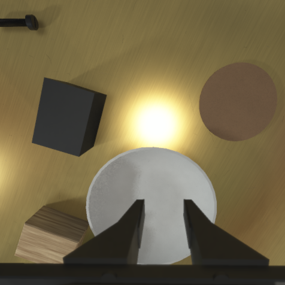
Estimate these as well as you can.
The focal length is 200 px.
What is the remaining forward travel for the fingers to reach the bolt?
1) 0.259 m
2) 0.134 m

2

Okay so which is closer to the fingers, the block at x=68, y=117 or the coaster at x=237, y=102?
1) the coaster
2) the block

2

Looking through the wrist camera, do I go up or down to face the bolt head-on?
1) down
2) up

2

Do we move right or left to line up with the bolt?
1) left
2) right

1

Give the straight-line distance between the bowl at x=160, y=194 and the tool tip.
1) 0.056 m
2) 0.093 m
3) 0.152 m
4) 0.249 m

3

